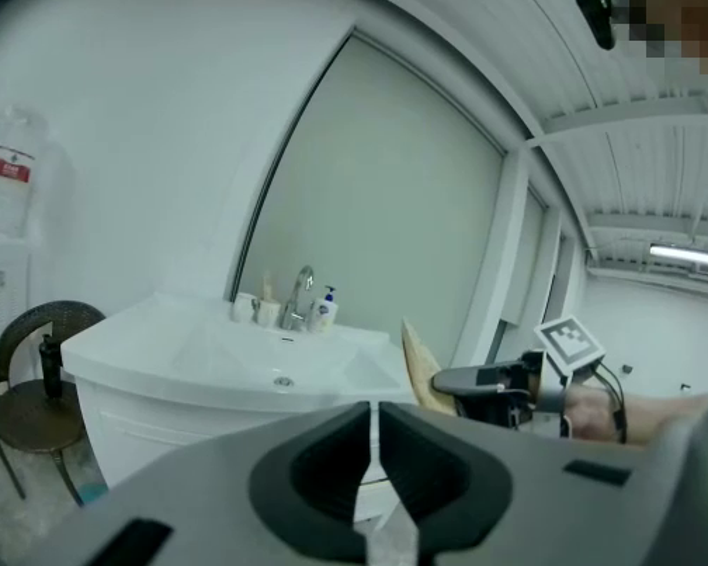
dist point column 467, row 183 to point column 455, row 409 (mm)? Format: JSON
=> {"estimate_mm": 1601}
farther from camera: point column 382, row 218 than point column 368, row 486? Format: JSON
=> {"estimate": true}
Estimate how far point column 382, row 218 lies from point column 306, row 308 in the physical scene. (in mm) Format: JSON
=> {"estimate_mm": 641}
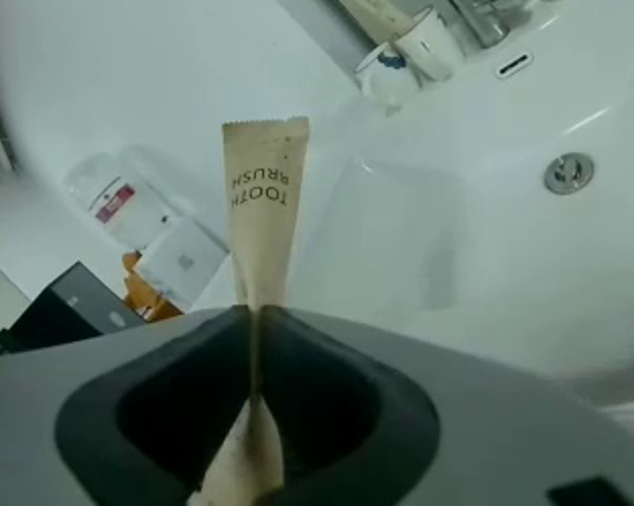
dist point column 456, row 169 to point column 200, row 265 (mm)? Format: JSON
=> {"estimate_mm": 1082}
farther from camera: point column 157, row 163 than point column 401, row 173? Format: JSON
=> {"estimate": true}
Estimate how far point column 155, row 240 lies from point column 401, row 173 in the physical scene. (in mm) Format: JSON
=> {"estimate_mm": 1046}
